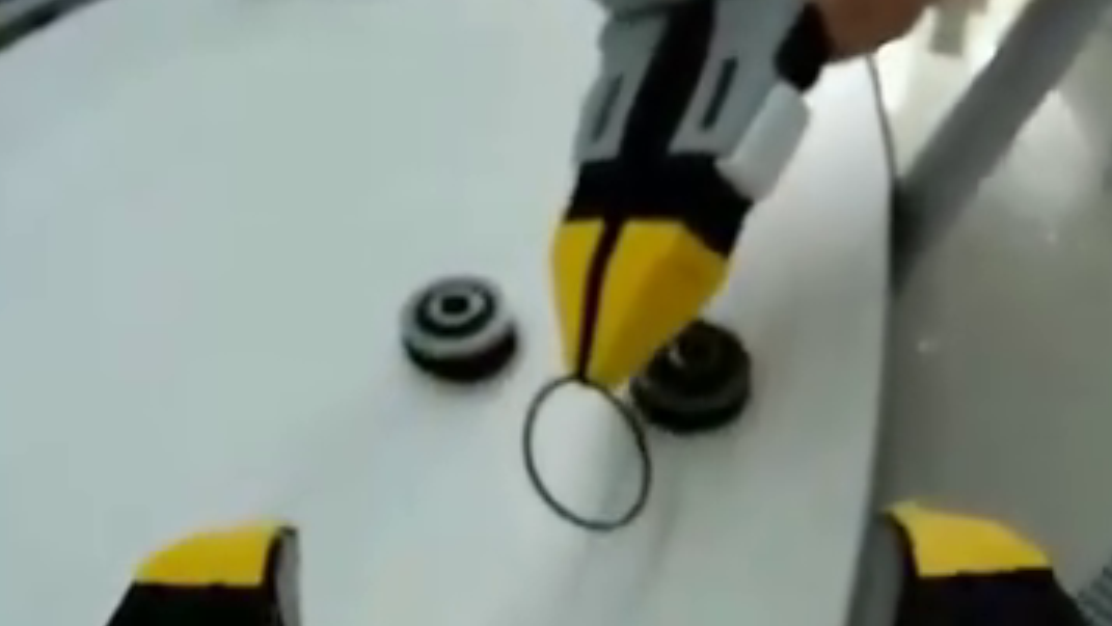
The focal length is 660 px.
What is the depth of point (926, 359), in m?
0.310
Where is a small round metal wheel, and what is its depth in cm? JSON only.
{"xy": [462, 334], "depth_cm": 23.2}
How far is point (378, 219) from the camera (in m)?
0.322
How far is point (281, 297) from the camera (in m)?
0.277
